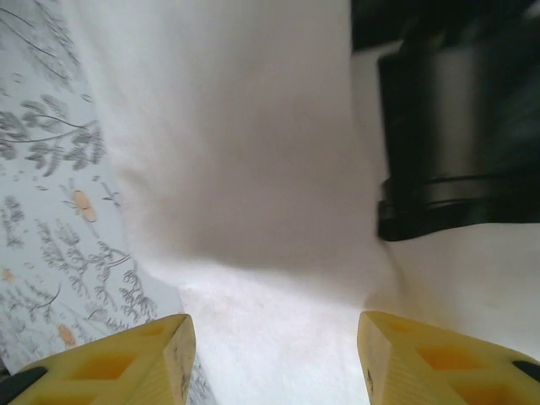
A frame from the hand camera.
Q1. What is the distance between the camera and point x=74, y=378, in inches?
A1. Around 2.4 inches

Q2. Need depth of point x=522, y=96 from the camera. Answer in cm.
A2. Around 6.8 centimeters

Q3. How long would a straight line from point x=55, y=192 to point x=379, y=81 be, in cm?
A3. Around 17.0 centimeters

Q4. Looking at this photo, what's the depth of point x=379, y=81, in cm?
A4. Around 8.0 centimeters

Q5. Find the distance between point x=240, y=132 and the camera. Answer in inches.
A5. Around 4.1 inches

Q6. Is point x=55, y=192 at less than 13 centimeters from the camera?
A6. No

